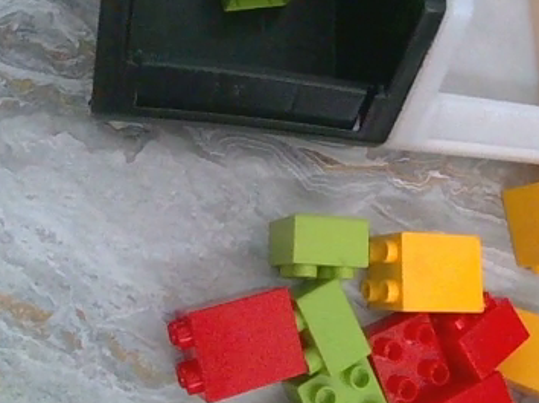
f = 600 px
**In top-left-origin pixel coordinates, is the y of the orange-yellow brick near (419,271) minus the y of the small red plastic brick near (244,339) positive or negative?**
Negative.

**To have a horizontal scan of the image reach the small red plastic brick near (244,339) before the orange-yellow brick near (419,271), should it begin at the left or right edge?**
Left.

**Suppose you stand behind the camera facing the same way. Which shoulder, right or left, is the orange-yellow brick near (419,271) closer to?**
Right.

